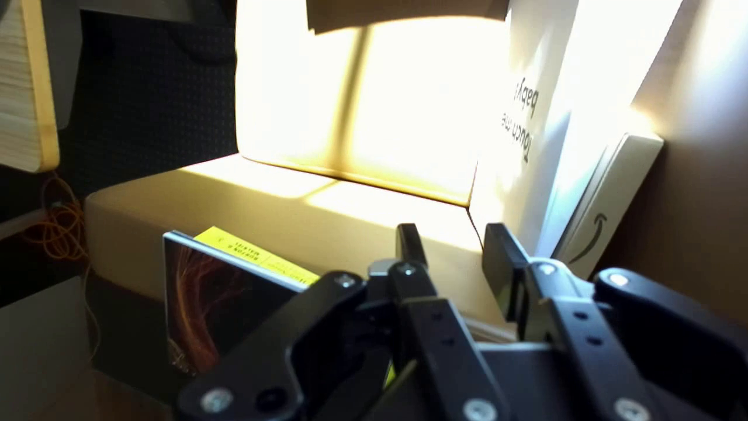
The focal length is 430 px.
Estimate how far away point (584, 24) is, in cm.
28.3
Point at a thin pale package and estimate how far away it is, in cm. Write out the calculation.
Location: (619, 193)
Edge pixels: (587, 189), (626, 211)
Size in the image = sqrt((626 - 587)^2 + (211 - 189)^2) = 45 px
True size: about 3.2 cm
Depth = focal length * true size / size in the image = 430 * 3.2 / 45 = 30.6 cm
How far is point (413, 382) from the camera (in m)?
0.086
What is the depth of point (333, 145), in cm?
60.3
